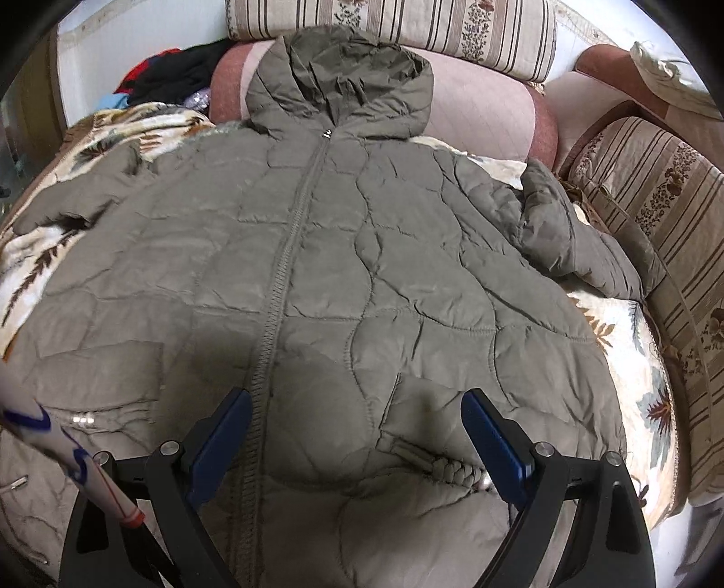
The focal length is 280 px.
**What's the straight distance from the spot at pixel (x=183, y=243) over to the spot at pixel (x=389, y=125) in cm? Format: JSON**
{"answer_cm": 31.9}

**I'm trying to tell which is farther from the camera, the spot at pixel (x=232, y=217) or the spot at pixel (x=180, y=264). Format: JSON**
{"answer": "spot at pixel (x=232, y=217)"}

**How far is the spot at pixel (x=268, y=427) from where the picture was taken in cm? Format: JSON**
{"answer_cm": 12.6}

